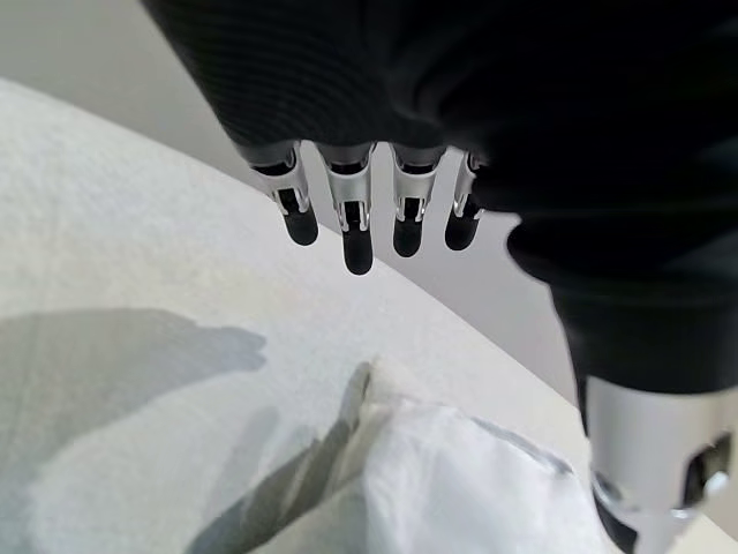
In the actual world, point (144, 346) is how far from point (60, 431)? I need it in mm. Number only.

47

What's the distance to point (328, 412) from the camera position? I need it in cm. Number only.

22.1

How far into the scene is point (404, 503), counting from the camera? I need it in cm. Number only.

16.3

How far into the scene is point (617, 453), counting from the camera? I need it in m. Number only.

0.070

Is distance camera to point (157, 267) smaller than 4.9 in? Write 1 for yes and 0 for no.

0

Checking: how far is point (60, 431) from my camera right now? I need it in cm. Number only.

15.8

